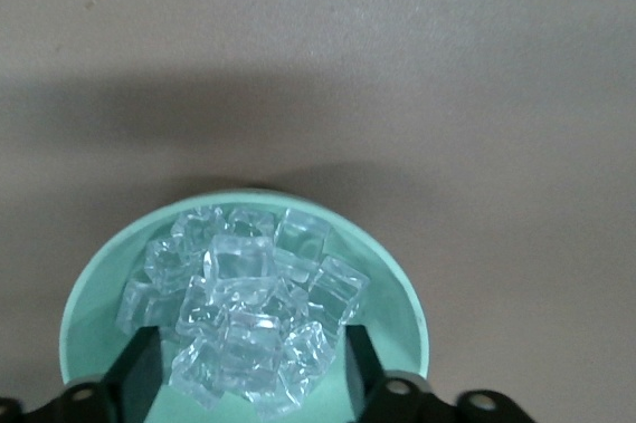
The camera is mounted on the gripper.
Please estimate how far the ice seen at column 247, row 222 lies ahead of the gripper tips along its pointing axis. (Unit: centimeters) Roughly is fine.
1 cm
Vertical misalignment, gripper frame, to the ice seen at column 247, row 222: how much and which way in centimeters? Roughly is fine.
up: 4 cm
